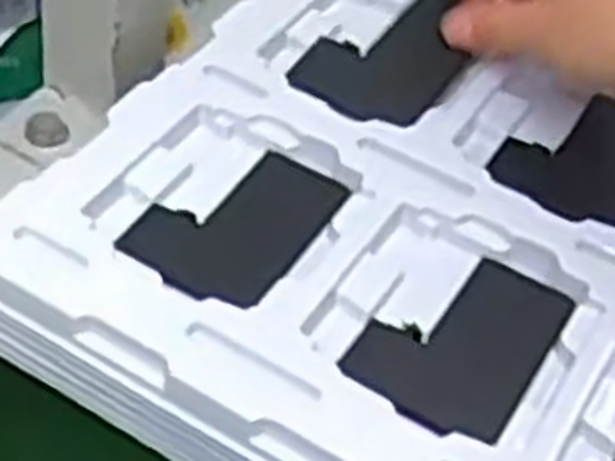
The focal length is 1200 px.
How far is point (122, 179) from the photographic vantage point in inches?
17.66

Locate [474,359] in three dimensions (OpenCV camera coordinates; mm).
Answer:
(57, 45, 417)

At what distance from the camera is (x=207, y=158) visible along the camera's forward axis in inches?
18.44

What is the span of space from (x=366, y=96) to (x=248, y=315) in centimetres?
13.4

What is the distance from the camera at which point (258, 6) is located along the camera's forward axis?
52.8cm

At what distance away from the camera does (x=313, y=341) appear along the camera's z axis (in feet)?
1.32

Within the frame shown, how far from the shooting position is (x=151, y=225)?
0.44m

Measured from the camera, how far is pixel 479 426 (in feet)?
1.29

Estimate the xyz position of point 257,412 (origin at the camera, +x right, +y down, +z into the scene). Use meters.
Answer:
(-0.016, 0.058, 0.380)

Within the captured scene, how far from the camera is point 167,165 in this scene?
0.46 metres

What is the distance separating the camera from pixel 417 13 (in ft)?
1.73

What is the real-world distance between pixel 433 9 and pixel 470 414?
0.676ft

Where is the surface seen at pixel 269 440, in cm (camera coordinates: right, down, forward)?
(-1.2, 6.7, 37.9)

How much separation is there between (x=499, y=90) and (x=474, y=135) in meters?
0.03

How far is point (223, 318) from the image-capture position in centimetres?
40.3
